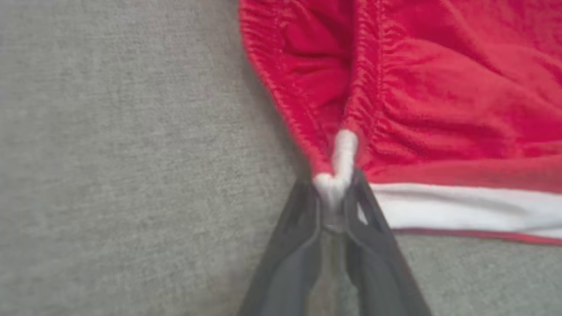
For this image, determine the depth of point (56, 93). Report lengths in cm.
11.0 cm
depth of point (176, 152)
Report lengths in cm.
10.5 cm
What's the z-distance of point (333, 261) from the camera (cm)?
9.4 cm
Give me the range from the camera to point (211, 309). Report lengths in cm.
8.7 cm
At what distance from the camera does point (31, 226) appear (cm)?
9.1 cm
What's the camera's distance to point (69, 309) (cm)?
8.4 cm
How distant is point (69, 309) from point (211, 309) (cm)?
2.9 cm
I'd like the distance from the camera to point (178, 192). Report lengths in cm.
10.0 cm
